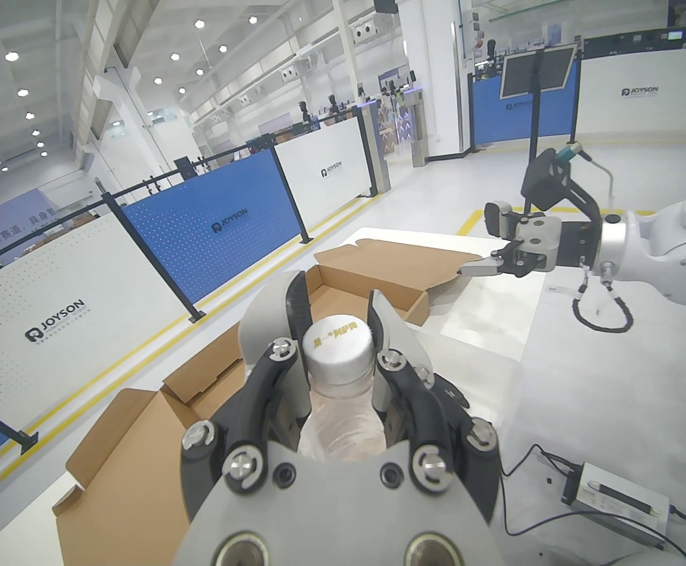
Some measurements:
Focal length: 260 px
1. Of the spot at pixel [497, 137] and the white-capped translucent plastic bottle near [337, 348], which has the smaller depth?
white-capped translucent plastic bottle near [337, 348]
2. In terms of depth, which comes first from the camera: the spot at pixel [203, 255] or the spot at pixel [492, 163]?
spot at pixel [203, 255]
3. How far is the spot at pixel [119, 305] from where the picture was taken? Give it in cm.
192
4. What's the depth of the spot at pixel [142, 119] in this frame? Give it in cm.
375
5. Range to the spot at pixel [103, 43]? Give it in cm.
290
6. please estimate depth for the spot at pixel [472, 158]
Give it in cm.
375
